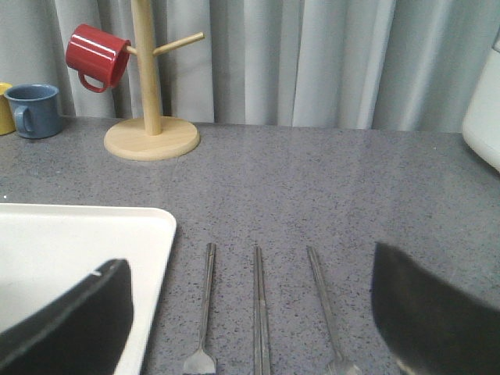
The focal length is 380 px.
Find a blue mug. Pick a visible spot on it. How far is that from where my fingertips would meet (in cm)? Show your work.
Where the fingertips would meet: at (257, 284), depth ~ 11.7 cm
Blue mug: at (32, 101), depth ~ 57.7 cm
Ahead = object depth - fingertip depth = 57.7 - 11.7 = 46.0 cm
Right of the fingertips ~ -32.3 cm
Down from the fingertips ~ -14.6 cm
Distance = sqrt(ahead**2 + right**2 + down**2) = sqrt(46.0**2 + (-32.3)**2 + (-14.6)**2) = 58.1 cm
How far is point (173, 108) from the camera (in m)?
0.697
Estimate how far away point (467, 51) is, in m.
0.652
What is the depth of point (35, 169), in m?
0.526
